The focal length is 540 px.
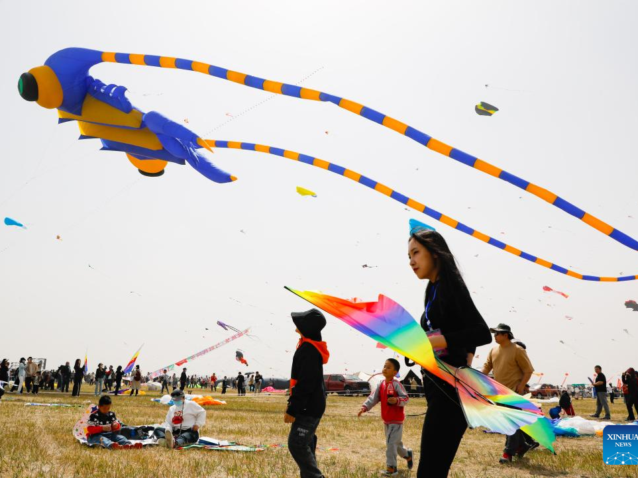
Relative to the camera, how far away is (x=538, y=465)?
6791 mm

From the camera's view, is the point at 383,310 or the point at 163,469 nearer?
the point at 383,310

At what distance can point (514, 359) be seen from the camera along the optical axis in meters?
7.36

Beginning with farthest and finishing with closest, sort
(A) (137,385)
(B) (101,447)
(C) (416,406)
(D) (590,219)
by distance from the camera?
(A) (137,385), (C) (416,406), (B) (101,447), (D) (590,219)

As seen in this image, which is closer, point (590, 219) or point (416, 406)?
point (590, 219)

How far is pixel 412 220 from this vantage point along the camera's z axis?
3424mm

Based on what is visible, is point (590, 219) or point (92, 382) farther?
point (92, 382)

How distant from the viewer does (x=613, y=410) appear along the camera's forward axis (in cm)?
2137

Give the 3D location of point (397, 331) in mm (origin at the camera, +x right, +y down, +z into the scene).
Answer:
(393, 464, 2693)

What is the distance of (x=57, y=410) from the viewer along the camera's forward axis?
13.4 meters

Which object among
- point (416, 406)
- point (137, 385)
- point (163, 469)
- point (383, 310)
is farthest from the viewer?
point (137, 385)

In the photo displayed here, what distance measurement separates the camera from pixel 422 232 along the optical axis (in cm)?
295

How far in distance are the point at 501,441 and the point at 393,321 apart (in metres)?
7.87

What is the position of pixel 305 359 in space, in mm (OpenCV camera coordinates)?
(-119, 1038, 4601)

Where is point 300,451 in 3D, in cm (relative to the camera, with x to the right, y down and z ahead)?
(-15, 173, 436)

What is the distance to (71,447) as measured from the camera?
22.9ft

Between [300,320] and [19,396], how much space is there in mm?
19932

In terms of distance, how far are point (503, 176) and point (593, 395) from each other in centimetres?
3810

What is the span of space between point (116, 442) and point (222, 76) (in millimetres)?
5141

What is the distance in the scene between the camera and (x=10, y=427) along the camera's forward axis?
875 centimetres

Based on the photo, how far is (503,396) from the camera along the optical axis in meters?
2.67

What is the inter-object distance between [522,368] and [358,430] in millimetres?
4440

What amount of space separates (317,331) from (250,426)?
276 inches
